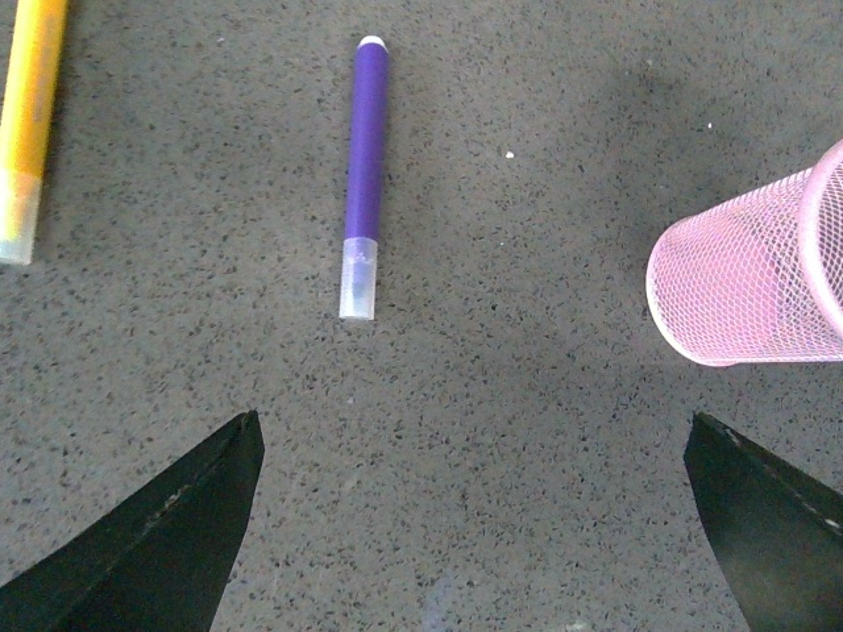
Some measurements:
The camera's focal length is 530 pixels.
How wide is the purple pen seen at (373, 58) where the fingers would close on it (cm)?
1.4 cm
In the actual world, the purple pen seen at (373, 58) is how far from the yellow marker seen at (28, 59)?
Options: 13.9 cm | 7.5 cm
13.9 cm
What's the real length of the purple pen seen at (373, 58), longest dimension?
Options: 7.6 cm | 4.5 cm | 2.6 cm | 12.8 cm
12.8 cm
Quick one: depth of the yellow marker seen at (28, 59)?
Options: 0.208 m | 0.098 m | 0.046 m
0.208 m
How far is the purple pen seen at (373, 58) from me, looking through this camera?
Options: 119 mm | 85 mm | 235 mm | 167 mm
235 mm
